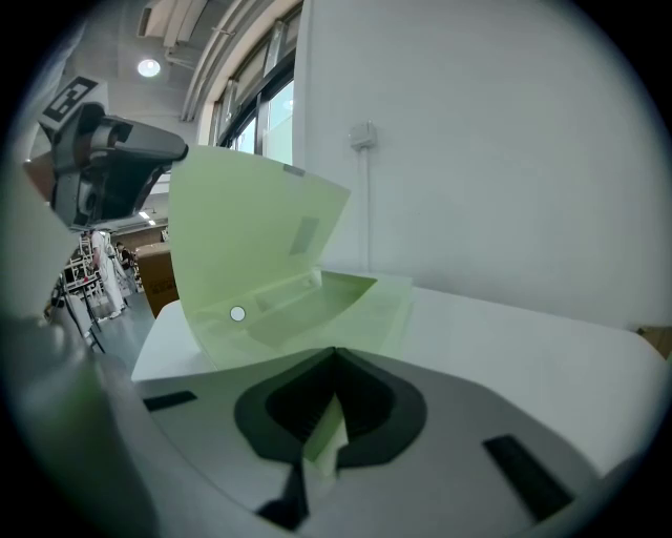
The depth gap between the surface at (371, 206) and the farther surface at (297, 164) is 13 centimetres.
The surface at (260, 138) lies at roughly 129 centimetres from the camera.
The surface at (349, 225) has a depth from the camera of 58 centimetres.
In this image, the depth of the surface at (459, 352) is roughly 17 centimetres.
